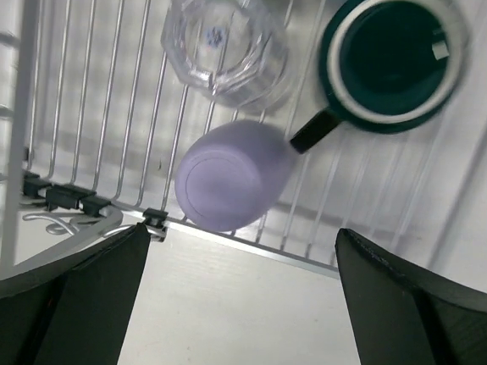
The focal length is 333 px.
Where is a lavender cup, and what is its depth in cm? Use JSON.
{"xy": [231, 176], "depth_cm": 18.8}
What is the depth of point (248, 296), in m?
0.38
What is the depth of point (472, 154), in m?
0.31
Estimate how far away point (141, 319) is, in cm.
40.5
